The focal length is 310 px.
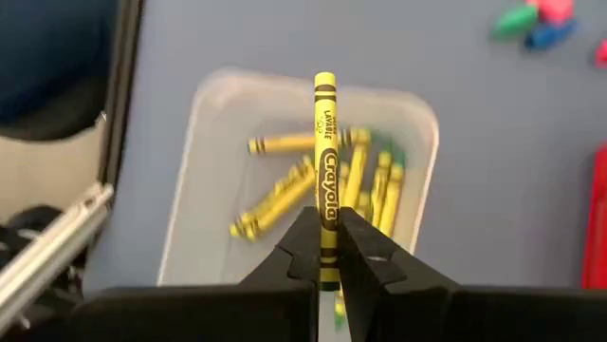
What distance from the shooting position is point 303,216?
9.4 centimetres

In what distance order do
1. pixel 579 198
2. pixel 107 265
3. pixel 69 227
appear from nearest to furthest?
1. pixel 579 198
2. pixel 69 227
3. pixel 107 265

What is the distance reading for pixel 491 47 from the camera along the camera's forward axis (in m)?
0.189

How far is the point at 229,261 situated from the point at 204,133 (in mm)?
99

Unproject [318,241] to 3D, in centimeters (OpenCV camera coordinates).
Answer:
(0.4, 1.7, 7.6)

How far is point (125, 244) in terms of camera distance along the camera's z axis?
0.252 meters

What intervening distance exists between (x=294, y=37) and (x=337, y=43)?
0.032 m

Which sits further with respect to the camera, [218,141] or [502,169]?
[218,141]

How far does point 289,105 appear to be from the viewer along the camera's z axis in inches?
8.72

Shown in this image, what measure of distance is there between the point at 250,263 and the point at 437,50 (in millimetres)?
192

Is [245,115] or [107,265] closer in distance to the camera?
[245,115]

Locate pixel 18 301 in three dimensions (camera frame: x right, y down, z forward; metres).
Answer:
(-0.186, 0.085, 0.201)

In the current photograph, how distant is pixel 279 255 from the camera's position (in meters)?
0.069

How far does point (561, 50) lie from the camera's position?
180 mm

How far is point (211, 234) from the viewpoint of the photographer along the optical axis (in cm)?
23.3

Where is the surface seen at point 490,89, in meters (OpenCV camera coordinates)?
(0.116, -0.051, 0.189)

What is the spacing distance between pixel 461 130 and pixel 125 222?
0.860 ft

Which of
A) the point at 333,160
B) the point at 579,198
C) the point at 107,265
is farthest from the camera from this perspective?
the point at 107,265

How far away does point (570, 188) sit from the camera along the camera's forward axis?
0.177m

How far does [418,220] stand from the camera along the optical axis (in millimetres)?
196

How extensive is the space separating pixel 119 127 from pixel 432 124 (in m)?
0.245

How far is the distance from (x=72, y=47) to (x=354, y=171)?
1.833ft
